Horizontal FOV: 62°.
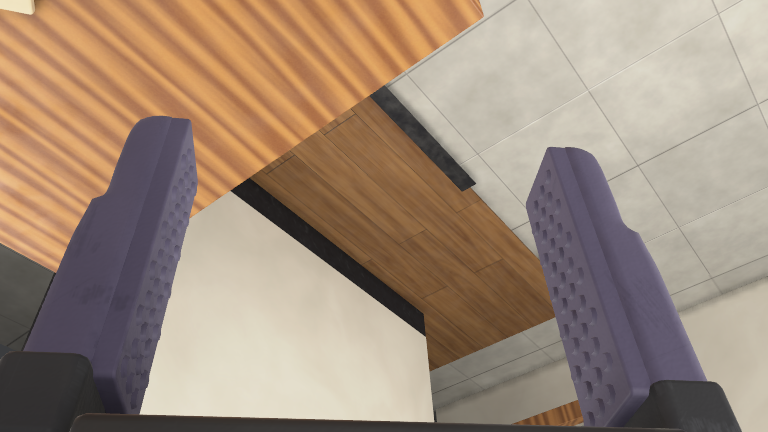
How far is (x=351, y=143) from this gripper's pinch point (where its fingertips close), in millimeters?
1958

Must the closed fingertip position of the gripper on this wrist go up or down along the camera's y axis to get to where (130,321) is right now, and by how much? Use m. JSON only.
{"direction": "down", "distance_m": 0.025}

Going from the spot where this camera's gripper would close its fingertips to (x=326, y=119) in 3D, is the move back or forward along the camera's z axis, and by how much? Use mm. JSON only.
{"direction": "forward", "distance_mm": 451}

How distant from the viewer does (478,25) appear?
1.805 m

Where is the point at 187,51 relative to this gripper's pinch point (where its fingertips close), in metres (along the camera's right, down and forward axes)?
(-0.159, -0.125, 0.397)

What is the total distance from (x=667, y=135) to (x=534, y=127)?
0.452 metres

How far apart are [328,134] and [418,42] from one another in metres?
1.533

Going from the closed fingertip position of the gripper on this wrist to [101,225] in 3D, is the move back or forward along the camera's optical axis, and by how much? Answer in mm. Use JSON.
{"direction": "back", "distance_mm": 32}

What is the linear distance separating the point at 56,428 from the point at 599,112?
2121 mm

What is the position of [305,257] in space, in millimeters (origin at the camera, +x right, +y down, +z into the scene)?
(-271, 143, 2210)

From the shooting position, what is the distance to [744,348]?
256.5 centimetres

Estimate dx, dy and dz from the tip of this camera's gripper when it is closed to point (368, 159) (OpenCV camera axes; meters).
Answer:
(-0.049, -0.177, 1.993)

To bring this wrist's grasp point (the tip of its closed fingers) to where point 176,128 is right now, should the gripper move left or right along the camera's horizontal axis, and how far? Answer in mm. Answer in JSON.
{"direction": "left", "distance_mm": 35}

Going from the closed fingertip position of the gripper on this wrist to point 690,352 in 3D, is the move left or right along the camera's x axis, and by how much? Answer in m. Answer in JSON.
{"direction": "right", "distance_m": 0.048}

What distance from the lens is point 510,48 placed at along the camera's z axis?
186.0 centimetres

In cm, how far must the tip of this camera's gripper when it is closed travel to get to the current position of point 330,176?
205.1

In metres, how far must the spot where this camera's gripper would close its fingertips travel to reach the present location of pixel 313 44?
0.421

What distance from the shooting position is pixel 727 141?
214.0 cm

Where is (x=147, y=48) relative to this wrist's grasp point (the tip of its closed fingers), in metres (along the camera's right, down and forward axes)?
(-0.191, -0.126, 0.394)

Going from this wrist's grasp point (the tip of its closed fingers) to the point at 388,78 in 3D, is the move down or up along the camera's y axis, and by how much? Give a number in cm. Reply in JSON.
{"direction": "up", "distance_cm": 10.8}
